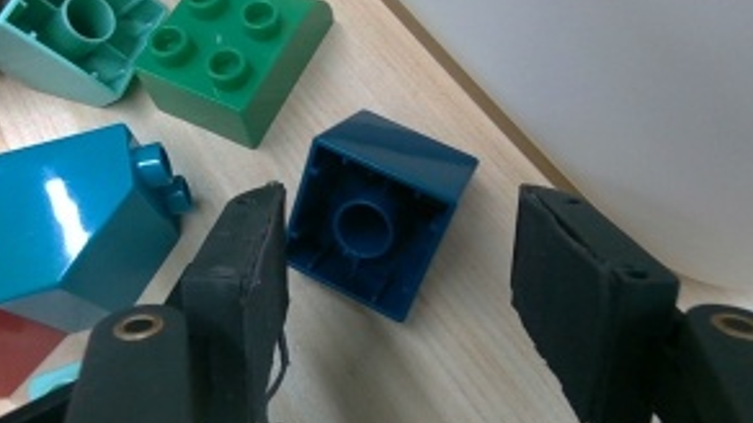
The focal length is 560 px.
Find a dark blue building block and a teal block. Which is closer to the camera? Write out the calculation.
Dark blue building block: at (385, 176), depth ≈ 11.0 cm
Teal block: at (65, 37), depth ≈ 14.1 cm
Depths: 11.0 < 14.1
Closer to the camera: dark blue building block
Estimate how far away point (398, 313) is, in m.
0.119
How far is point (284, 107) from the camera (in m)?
0.152
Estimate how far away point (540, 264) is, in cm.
8.9
